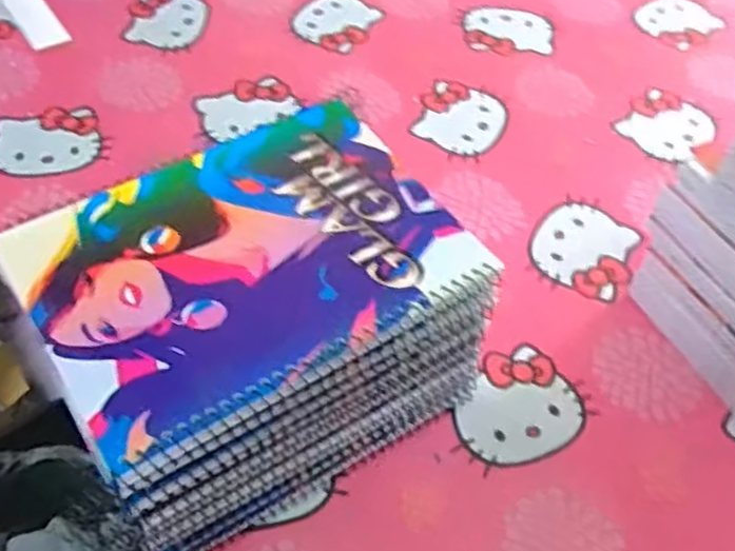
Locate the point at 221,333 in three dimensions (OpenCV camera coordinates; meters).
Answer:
(-0.064, 0.027, 0.328)

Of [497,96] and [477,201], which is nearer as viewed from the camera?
[477,201]

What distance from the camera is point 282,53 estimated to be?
25.78 inches

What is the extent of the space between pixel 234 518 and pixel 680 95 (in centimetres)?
50.5

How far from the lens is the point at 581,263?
510mm

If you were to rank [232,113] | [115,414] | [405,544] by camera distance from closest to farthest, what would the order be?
1. [115,414]
2. [405,544]
3. [232,113]

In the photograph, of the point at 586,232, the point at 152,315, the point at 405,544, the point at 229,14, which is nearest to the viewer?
the point at 152,315

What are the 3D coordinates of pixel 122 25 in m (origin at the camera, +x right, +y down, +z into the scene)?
(-0.208, -0.210, 0.667)

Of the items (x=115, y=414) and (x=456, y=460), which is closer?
(x=115, y=414)

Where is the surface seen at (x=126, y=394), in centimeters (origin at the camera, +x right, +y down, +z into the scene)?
(-10.1, 5.1, 30.8)

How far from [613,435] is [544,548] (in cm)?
8.4

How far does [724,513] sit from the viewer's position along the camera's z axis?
392 millimetres

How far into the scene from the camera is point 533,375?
0.451 metres

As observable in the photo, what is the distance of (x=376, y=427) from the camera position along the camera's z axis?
15.38 inches

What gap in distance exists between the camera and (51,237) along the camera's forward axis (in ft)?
1.169

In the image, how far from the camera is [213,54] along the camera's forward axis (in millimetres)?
658

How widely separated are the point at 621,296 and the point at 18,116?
0.460m

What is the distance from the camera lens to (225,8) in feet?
2.287

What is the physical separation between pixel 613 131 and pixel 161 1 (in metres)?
0.407

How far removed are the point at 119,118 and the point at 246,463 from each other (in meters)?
0.362

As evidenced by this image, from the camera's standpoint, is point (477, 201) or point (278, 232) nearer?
point (278, 232)

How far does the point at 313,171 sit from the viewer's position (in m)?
0.394

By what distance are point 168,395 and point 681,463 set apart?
0.951ft
